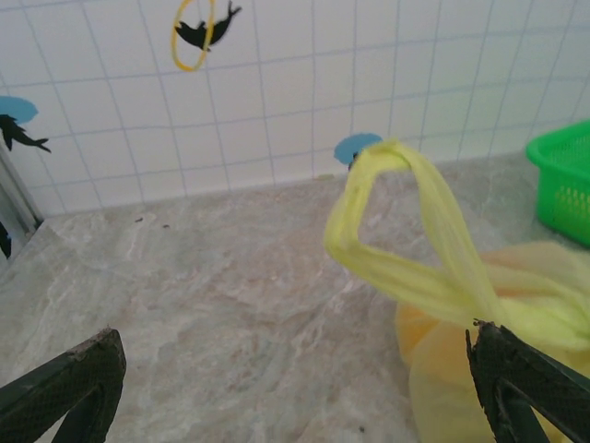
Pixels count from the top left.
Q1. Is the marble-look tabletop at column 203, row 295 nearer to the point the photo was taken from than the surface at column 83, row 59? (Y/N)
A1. Y.

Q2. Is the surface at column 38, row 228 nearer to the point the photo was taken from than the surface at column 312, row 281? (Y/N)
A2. N.

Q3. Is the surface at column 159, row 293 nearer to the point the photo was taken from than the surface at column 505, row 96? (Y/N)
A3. Y.

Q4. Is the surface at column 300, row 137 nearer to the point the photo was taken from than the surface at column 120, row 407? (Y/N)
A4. N.

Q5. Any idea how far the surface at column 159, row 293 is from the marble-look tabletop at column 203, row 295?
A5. It comes to 5.5cm.

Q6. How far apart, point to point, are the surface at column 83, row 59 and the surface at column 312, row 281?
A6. Best guess: 43.5cm.

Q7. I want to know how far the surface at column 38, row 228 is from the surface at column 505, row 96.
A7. ~79.3cm

